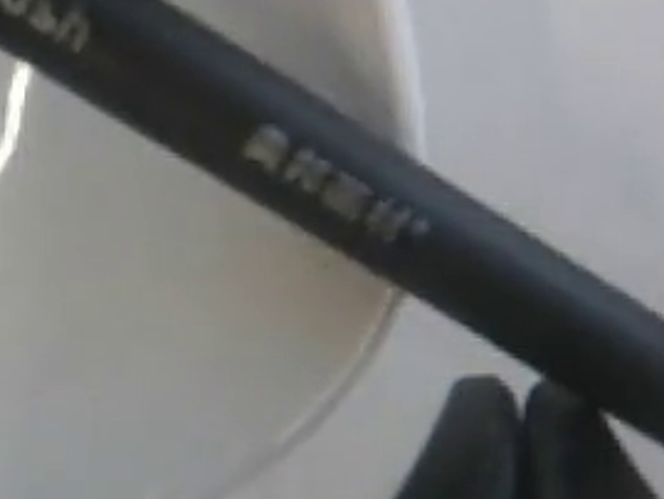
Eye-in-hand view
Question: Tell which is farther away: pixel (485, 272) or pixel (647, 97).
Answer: Pixel (647, 97)

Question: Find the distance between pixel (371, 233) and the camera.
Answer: About 4 inches

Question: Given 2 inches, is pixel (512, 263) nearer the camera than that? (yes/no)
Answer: No

